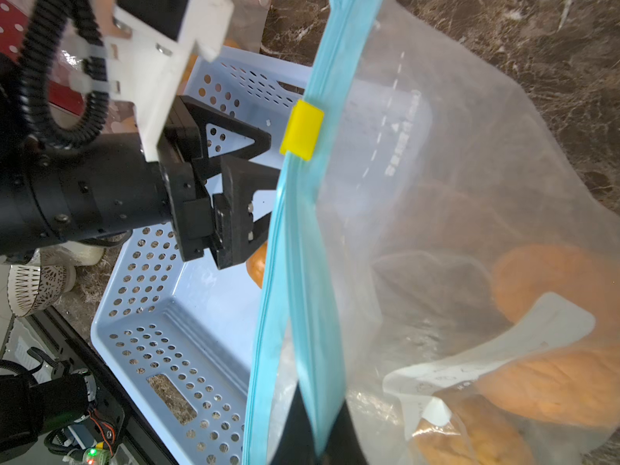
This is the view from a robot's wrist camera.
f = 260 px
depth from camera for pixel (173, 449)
Roughly 235 millimeters.
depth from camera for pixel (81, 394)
Roughly 401 millimeters.
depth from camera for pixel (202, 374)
Roughly 312 millimeters.
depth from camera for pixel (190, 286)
Roughly 359 millimeters.
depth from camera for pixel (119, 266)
Roughly 301 millimeters.
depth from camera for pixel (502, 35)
Roughly 235 millimeters.
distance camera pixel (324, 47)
Pixel (324, 47) sits about 78 millimeters away.
